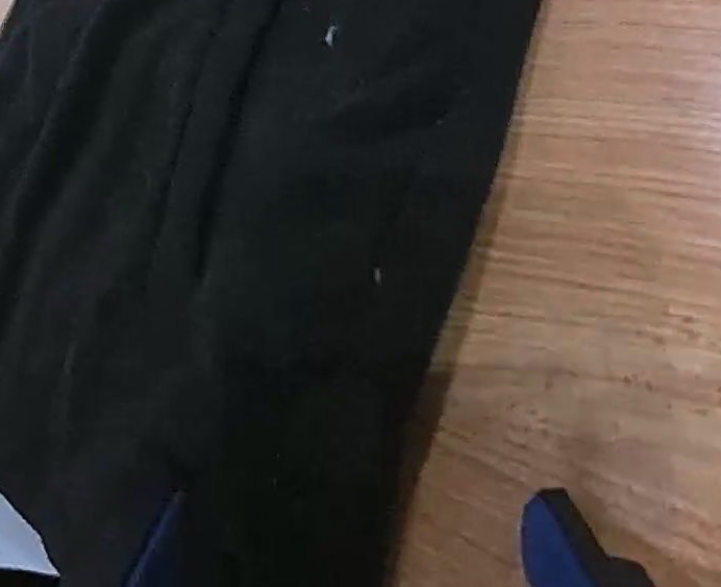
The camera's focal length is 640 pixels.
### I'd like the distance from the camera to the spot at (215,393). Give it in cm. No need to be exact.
Approx. 17 cm.

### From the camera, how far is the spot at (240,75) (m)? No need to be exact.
Approx. 0.21 m.

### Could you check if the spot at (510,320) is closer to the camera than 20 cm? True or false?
True.

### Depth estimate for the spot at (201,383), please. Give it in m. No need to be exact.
Approx. 0.17 m.

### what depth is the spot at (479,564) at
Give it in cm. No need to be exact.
Approx. 13 cm.

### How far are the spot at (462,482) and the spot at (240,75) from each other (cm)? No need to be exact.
Approx. 15 cm.

